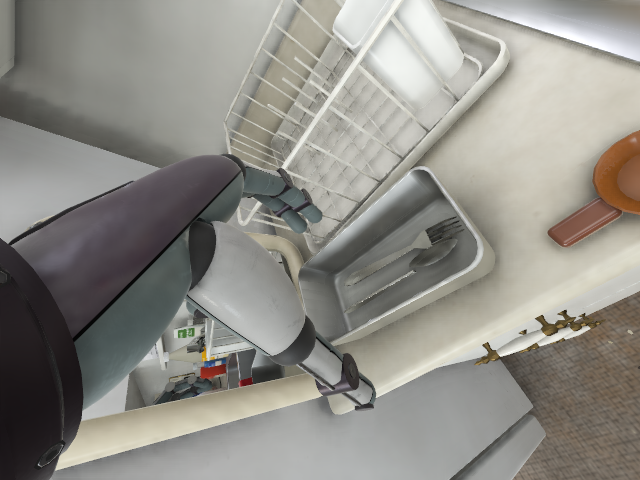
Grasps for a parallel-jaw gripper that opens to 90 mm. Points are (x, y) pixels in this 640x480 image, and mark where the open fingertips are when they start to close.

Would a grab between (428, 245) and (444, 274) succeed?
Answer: Yes

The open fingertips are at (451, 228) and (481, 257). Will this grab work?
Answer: No

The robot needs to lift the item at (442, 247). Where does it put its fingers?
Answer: [[428, 242], [454, 271]]

